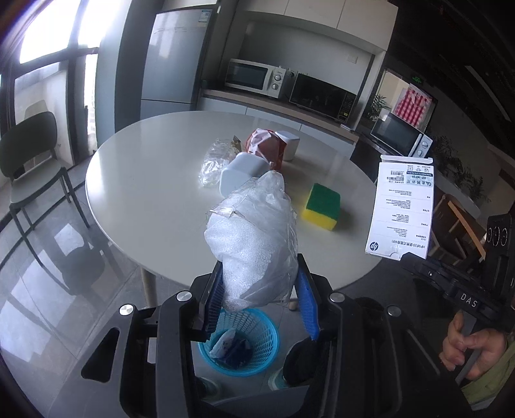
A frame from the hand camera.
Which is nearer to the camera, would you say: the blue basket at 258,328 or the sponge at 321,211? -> the sponge
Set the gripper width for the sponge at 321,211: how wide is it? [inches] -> about 2.2 inches
